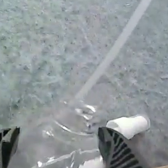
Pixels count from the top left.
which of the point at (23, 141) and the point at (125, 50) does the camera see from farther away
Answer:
The point at (125, 50)
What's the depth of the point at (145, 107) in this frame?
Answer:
28.9 centimetres
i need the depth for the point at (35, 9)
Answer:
30.4 centimetres
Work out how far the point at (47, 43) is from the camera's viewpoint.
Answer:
28.6 centimetres
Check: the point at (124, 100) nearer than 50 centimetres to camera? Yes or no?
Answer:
Yes
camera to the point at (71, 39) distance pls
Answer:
30.0 centimetres
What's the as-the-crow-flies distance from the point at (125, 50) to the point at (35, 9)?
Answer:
11.4 centimetres
